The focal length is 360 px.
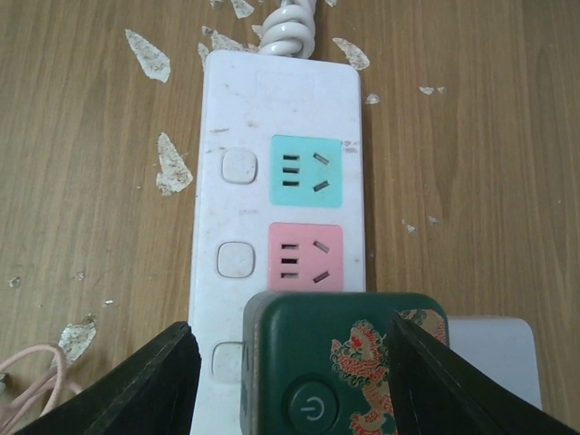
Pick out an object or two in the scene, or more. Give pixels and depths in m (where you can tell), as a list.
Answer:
- dark green block (343,362): 0.093 m
- curly white cord (288,23)
- plain white button (237,167): 0.159 m

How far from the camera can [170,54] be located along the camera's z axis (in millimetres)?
197

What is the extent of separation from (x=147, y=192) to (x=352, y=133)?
0.352 ft

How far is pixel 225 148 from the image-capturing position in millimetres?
160

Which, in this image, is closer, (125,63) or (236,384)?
(236,384)

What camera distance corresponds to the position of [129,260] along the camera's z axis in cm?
17.3

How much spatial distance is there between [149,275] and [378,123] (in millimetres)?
153

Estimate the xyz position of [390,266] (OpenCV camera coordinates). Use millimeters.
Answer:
(54, 26, 196)

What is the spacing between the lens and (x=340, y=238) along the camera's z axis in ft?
0.53

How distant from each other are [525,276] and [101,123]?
254 mm

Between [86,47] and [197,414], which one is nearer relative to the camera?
[197,414]

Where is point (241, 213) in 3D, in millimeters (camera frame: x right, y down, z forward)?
(-22, -2, 155)

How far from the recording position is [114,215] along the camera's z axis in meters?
0.18

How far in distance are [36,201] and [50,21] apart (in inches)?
3.94

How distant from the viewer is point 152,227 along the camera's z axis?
0.18 metres

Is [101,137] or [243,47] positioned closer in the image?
[101,137]

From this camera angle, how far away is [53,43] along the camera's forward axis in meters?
0.19

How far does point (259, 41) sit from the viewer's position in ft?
0.69
